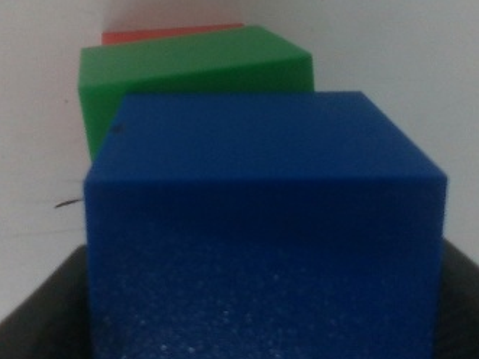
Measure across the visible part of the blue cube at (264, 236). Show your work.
Real size ≈ 5.6 cm
Edge pixels: (87, 236), (442, 236)
Size in pixels = 442 − 87 = 355 px
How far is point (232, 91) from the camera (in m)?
0.15
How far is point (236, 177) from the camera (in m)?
0.09
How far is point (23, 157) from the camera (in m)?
0.23
